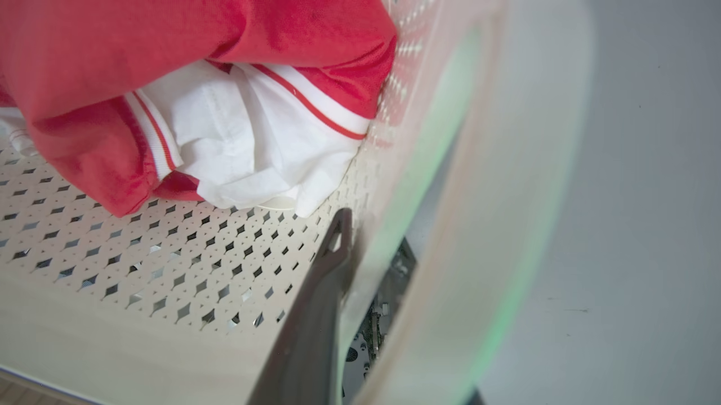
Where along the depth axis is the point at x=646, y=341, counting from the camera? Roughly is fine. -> roughly 44 cm
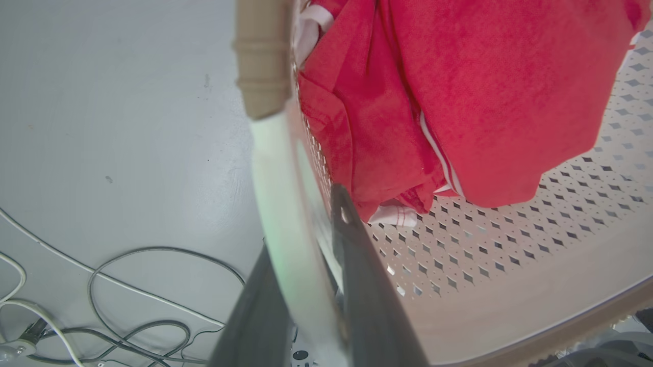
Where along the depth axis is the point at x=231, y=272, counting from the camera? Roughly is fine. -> roughly 52 cm
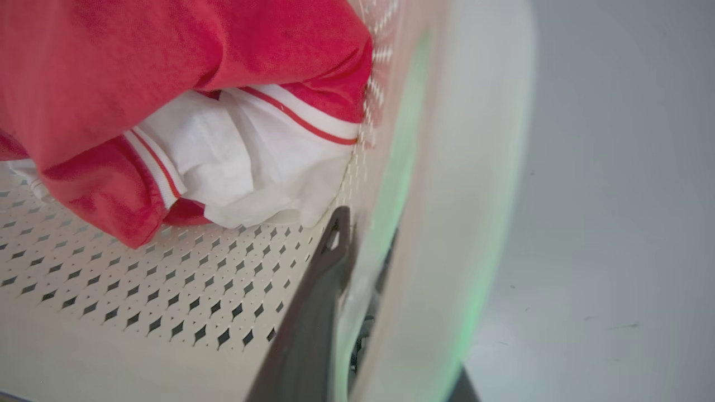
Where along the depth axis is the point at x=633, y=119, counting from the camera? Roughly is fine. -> roughly 29 cm
